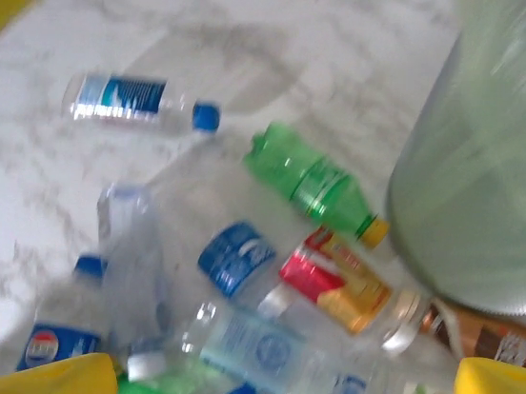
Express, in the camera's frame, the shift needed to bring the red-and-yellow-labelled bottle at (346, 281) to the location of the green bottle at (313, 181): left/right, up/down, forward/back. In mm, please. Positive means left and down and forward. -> 26, -90, 29
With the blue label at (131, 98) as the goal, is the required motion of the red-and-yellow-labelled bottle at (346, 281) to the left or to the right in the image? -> left
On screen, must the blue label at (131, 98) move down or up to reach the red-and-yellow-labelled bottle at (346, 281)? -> down
